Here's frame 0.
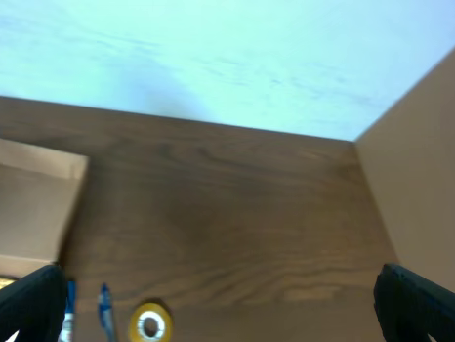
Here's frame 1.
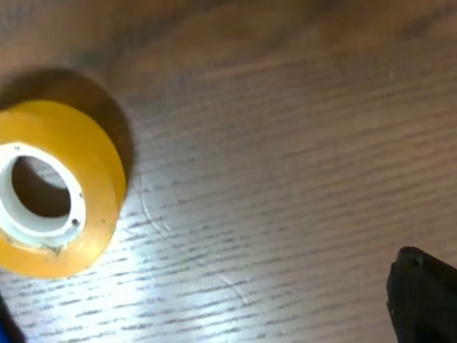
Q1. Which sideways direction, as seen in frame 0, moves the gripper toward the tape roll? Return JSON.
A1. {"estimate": "left"}

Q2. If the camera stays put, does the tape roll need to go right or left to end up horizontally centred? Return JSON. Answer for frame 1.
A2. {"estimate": "right"}

